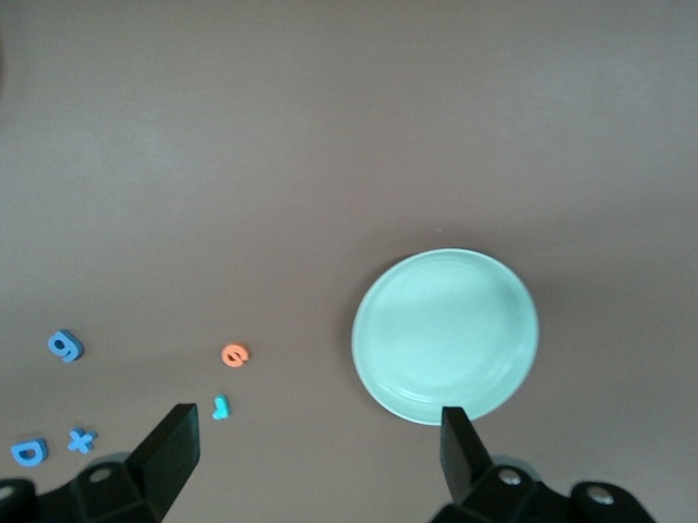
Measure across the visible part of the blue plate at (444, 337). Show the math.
Actual size ≈ 20.0 cm
Edges: (352, 350), (536, 321)
Size in the image = sqrt((536 - 352)^2 + (350 - 321)^2) = 186 px
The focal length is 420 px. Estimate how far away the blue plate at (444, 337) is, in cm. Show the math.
Distance from the camera = focal length * actual size / size in the image = 420 * 20.0 / 186 = 45.2 cm
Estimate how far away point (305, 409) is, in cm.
48.1
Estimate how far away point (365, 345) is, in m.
0.456
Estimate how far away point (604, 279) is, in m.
0.467
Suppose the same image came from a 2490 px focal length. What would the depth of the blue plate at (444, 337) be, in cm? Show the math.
Distance from the camera = focal length * actual size / size in the image = 2490 * 20.0 / 186 = 267.7 cm
